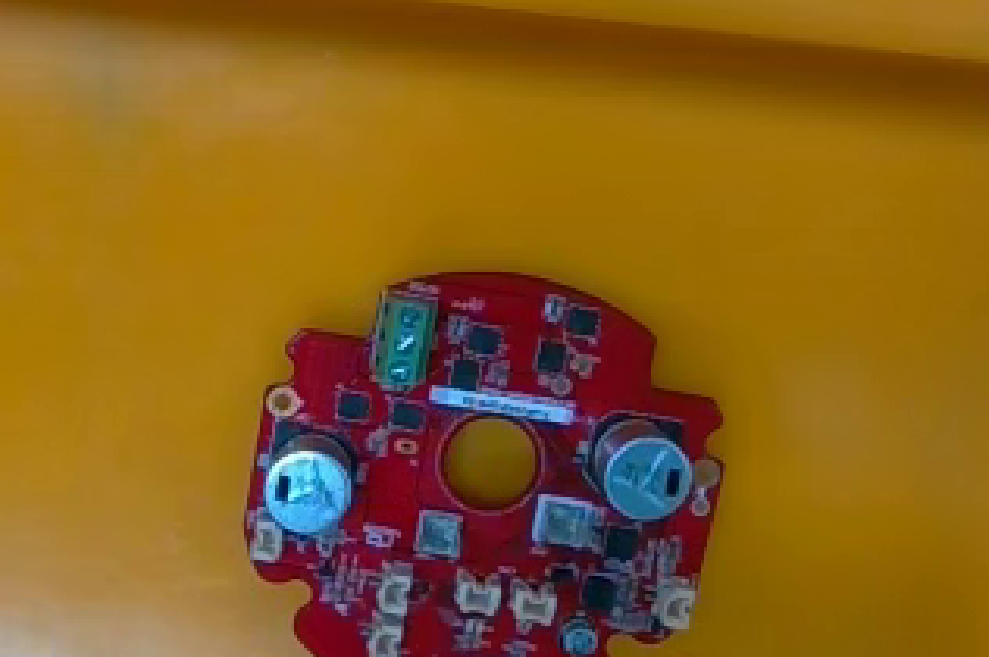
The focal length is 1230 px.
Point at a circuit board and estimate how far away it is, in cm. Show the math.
Pixel: (352, 477)
Edges: (254, 459), (708, 532)
Span in the image = √((708 - 254)² + (532 - 459)²) = 460 px
Physical span ≈ 9.2 cm
Depth = focal length × physical span / span in the image = 1230 × 9.2 / 460 = 24.6 cm
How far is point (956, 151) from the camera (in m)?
0.23
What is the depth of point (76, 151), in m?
0.23
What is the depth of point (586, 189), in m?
0.23
